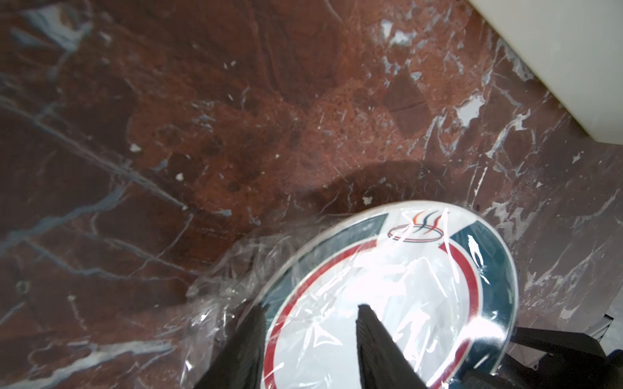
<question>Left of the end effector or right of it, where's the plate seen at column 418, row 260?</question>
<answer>Right!</answer>
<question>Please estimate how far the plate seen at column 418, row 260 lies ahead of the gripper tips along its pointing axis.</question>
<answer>Around 33 mm to go.</answer>
